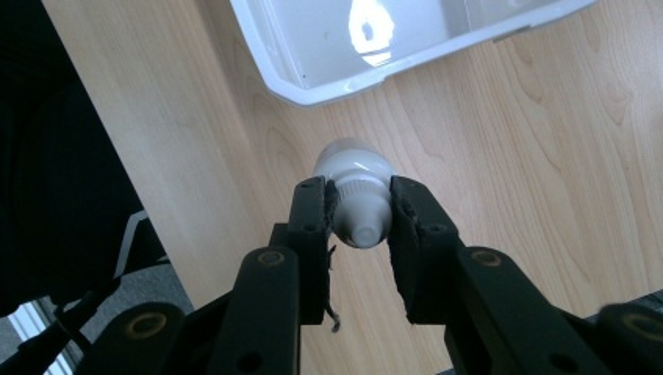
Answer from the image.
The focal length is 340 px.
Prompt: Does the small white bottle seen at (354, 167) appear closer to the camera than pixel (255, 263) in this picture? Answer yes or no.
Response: No.

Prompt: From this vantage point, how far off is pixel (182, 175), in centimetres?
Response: 28.5 cm.

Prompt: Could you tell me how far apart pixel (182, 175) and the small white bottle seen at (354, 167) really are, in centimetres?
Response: 21.5 cm.

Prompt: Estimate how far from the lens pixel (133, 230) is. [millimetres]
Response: 379 mm.

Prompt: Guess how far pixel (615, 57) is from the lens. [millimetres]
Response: 284 mm.

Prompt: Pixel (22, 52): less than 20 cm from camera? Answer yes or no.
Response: No.

